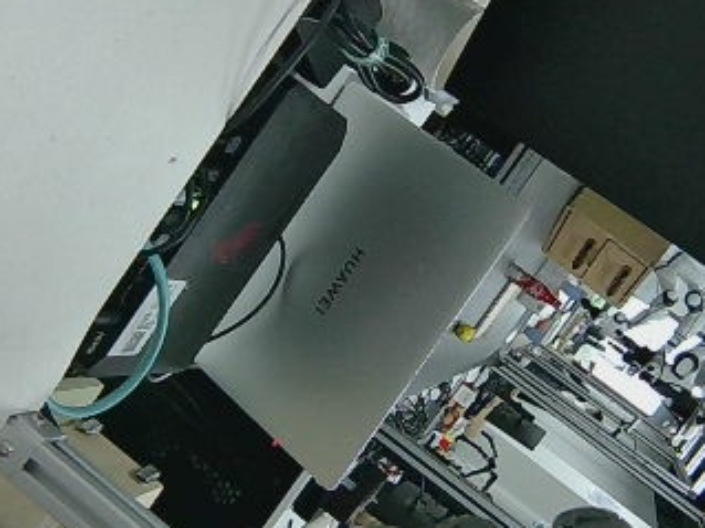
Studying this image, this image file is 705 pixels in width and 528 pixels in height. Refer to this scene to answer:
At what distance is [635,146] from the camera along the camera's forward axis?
775mm

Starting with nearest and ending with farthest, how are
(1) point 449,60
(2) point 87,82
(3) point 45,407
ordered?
(2) point 87,82 < (3) point 45,407 < (1) point 449,60

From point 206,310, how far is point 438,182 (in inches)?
9.07

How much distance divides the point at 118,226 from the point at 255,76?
0.12m

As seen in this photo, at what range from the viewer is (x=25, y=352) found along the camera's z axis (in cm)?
57.8

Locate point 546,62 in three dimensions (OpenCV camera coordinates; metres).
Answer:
(0.152, -0.157, 0.799)

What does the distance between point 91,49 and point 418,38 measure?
437mm

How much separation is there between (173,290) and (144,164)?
8.90 inches

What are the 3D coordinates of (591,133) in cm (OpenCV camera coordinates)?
(18.4, -10.1, 78.8)

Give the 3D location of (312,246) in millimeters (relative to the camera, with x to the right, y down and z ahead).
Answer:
(-37, -17, 962)

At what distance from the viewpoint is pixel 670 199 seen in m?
0.77

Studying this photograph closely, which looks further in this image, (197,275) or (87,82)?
(197,275)

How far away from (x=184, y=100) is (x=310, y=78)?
29.5 centimetres

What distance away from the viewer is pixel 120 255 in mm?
601

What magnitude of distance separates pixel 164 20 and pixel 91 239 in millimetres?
135

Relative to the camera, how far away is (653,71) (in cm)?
76.3

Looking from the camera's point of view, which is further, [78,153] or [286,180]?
[286,180]

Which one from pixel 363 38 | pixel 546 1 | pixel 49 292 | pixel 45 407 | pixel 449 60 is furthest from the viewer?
pixel 449 60

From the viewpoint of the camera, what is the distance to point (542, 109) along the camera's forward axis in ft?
2.64

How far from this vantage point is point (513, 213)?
862 millimetres

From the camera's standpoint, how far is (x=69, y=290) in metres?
0.58

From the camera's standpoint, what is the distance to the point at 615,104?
77.7 centimetres

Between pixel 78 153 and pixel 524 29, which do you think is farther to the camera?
pixel 524 29
